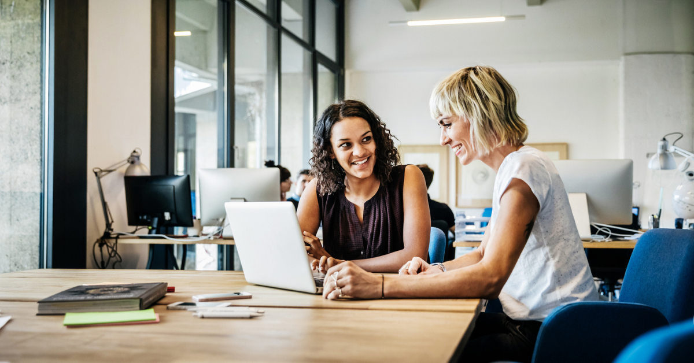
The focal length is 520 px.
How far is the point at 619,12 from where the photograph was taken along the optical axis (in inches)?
269

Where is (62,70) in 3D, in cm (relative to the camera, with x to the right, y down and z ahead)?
(-162, -63, 297)

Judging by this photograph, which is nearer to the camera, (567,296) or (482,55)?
(567,296)

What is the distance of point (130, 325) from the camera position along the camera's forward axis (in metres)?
1.03

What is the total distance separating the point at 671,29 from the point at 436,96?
674 centimetres

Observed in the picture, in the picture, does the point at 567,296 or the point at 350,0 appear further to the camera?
the point at 350,0

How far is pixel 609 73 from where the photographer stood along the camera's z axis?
7020 millimetres

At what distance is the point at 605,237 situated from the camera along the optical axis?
3.15 m

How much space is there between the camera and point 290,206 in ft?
4.09

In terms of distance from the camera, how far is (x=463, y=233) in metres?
3.33

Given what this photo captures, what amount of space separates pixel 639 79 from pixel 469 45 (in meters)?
2.20

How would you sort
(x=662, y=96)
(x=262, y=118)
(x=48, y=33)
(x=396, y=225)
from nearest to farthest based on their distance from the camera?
1. (x=396, y=225)
2. (x=48, y=33)
3. (x=262, y=118)
4. (x=662, y=96)

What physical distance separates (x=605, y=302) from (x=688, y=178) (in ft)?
8.87

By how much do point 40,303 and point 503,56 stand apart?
6.87m

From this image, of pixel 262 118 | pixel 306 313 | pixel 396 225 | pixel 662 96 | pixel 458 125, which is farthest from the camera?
pixel 662 96

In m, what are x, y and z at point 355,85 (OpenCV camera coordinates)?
(0.13, -1.45, 7.82)

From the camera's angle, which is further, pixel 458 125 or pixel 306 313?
pixel 458 125

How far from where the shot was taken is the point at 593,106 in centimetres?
704

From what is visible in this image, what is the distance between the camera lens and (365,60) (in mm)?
7633

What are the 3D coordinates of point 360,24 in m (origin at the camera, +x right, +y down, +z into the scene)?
(0.19, -2.31, 7.65)

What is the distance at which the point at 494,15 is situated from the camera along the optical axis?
7.21 m

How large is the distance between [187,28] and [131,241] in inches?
77.1

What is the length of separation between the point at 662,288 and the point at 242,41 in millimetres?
4464
